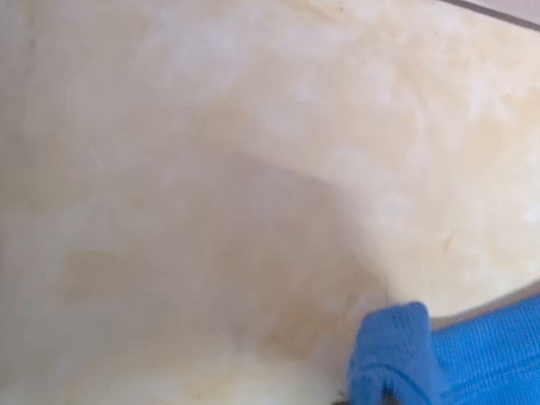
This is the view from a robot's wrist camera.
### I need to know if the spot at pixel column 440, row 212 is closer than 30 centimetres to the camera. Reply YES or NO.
YES

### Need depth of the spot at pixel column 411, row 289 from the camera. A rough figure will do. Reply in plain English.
Looks like 15 centimetres.

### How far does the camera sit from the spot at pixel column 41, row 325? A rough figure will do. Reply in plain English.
Somewhere near 14 centimetres.

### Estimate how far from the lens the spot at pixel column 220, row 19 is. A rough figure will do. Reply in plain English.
Looks like 17 centimetres.

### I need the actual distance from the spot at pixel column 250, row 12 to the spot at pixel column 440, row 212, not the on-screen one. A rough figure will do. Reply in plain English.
10 centimetres

